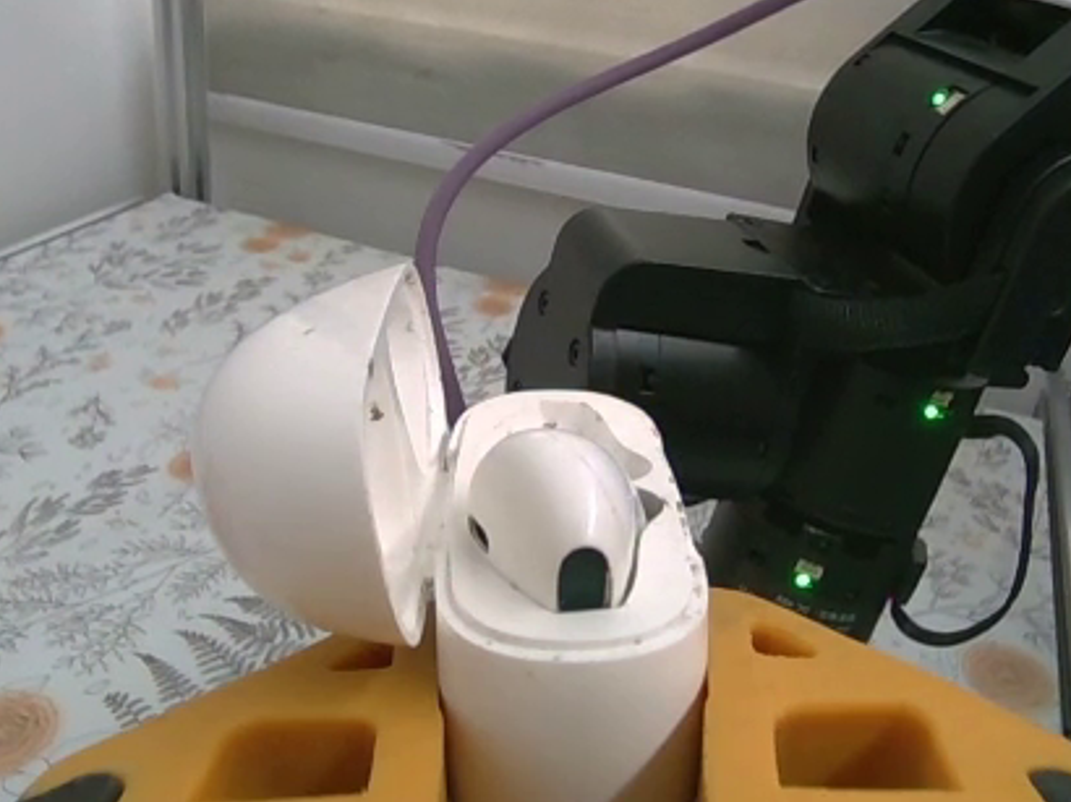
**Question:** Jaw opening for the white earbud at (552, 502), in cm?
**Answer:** about 1.3 cm

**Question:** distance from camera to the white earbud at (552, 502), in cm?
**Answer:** about 7.1 cm

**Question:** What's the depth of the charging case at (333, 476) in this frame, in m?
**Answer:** about 0.070 m

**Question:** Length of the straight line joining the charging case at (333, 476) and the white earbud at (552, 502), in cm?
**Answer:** about 1.5 cm

